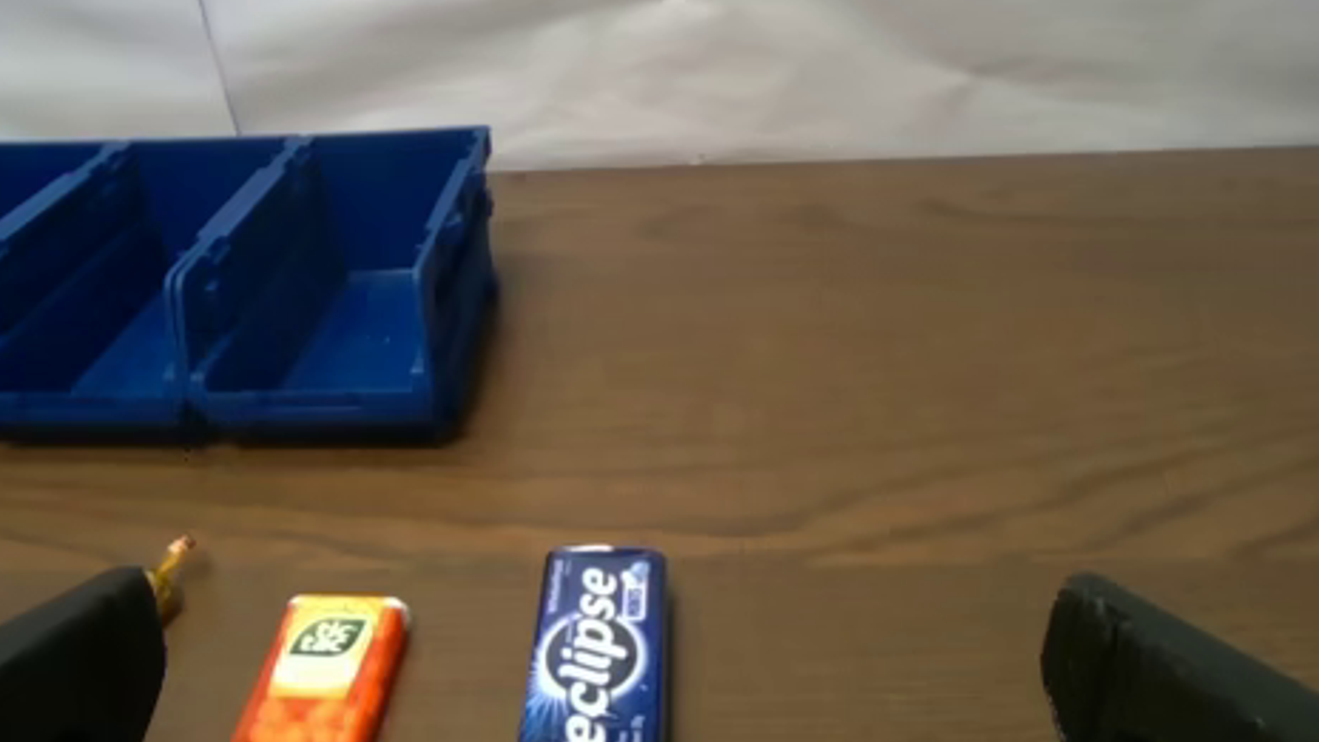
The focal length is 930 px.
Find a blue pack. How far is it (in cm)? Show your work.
Location: (595, 714)
Endpoints: (530, 668), (666, 668)
Span in pixels = 666 - 530 = 136 px
Real span: about 3.8 cm
Distance from the camera = focal length * real span / span in pixels = 930 * 3.8 / 136 = 26.0 cm
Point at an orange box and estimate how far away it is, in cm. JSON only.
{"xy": [305, 737], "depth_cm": 25.4}
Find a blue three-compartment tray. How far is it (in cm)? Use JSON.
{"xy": [234, 282], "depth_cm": 38.6}
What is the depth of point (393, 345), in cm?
44.5
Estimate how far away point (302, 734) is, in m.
0.255
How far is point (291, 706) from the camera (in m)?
0.263
